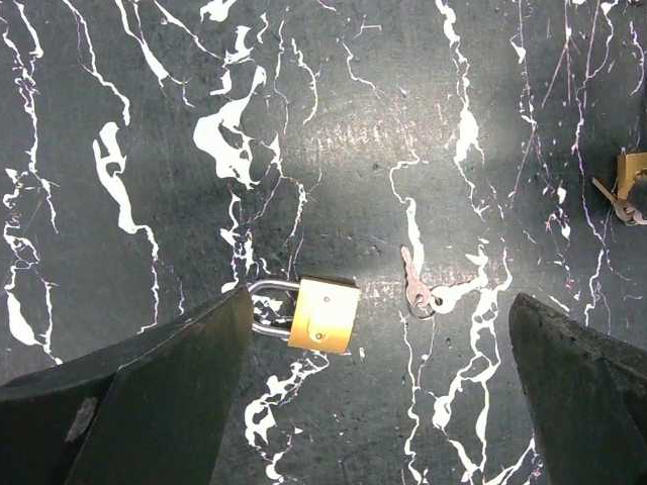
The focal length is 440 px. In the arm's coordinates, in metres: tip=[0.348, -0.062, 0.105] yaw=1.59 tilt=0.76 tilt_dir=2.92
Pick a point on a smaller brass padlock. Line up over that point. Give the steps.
Smaller brass padlock: at (324, 314)
Where the gripper would land: (344, 256)
Error right in the image ≈ -0.013 m
Error up in the image ≈ -0.028 m
Image right, in the arm's axes = (cos(yaw), sin(yaw)) = (cos(1.59), sin(1.59)) = (-0.019, 1.000)
Image up, in the arm's axes = (-sin(yaw), cos(yaw)) = (-1.000, -0.019)
Move = error right * image right + error up * image up = -0.013 * (-0.019, 1.000) + (-0.028) * (-1.000, -0.019) = (0.028, -0.012) m
New position = tip + move = (0.348, -0.062) + (0.028, -0.012) = (0.376, -0.074) m
Length of the move = sqrt(0.028^2 + (-0.012)^2) = 0.030 m
Already lined up (within 0.02 m)? 0.030 >= 0.02, so no
